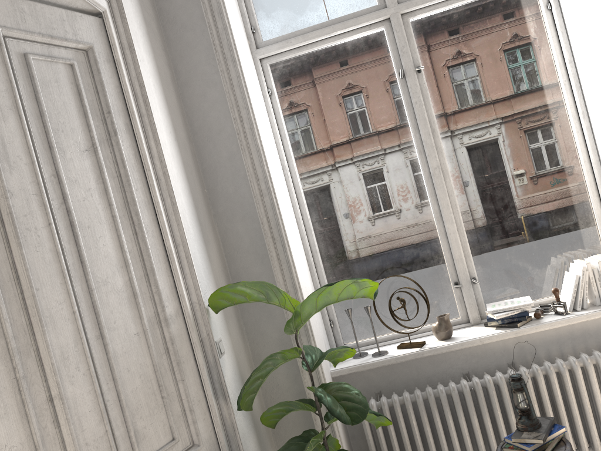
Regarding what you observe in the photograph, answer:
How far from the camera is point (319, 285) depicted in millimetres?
3219

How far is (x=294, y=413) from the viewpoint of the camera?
280 centimetres

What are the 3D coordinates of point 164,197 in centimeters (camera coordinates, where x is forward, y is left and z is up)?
(216, 57, 13)

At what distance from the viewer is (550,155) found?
305 centimetres

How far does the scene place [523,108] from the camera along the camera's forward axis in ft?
10.0

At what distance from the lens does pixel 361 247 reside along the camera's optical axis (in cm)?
321

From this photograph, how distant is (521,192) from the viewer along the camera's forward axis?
3.08 meters

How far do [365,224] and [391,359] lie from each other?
82 centimetres

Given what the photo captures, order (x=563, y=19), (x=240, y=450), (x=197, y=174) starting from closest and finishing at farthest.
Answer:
(x=240, y=450), (x=197, y=174), (x=563, y=19)

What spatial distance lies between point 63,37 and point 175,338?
120 centimetres

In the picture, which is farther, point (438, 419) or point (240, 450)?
point (438, 419)

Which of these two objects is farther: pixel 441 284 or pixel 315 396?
pixel 441 284

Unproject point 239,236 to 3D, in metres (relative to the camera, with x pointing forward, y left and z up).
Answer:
(2.79, 0.33, -0.03)

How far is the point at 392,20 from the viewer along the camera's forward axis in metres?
3.08

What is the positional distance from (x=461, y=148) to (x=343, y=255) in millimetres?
958

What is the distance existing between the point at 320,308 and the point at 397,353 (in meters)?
0.88

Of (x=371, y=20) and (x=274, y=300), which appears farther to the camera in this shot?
(x=371, y=20)

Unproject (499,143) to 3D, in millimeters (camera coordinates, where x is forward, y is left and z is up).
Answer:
(3080, -1176, 511)

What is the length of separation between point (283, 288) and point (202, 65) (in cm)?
126

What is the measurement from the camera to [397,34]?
308 centimetres

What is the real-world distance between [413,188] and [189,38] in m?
1.54

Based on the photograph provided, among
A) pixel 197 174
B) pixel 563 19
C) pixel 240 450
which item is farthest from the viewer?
pixel 563 19

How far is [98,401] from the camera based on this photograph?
5.59 ft
